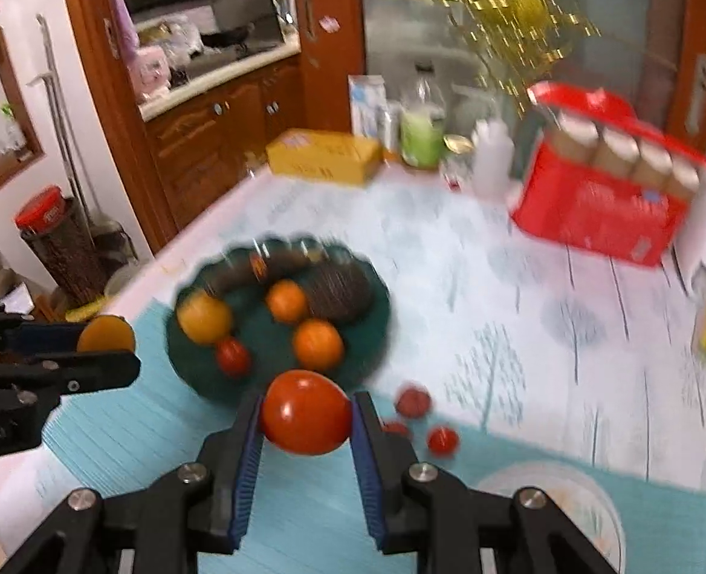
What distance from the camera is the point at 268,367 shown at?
0.346m

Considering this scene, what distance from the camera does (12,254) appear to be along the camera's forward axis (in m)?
0.993

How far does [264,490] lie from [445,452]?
0.153 meters

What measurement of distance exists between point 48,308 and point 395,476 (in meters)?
1.424

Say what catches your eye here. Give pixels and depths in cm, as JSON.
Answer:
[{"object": "tomato", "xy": [304, 420], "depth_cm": 10.1}]

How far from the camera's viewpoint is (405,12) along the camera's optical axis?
0.528 meters

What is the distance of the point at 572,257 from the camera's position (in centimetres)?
48.0

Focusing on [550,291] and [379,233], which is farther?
[379,233]

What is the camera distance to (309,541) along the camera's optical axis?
23.7 cm

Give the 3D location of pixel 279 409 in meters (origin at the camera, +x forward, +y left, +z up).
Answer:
(0.102, 0.021, -0.036)

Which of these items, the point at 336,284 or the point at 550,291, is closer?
the point at 336,284

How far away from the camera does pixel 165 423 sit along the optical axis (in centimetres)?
30.2

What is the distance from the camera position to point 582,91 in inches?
14.16

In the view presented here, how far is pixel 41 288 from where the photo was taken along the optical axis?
1097 millimetres

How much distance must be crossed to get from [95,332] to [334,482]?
0.730ft

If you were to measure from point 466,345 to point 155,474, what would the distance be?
0.331 metres

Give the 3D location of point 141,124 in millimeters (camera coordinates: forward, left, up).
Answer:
(979, 667, 543)
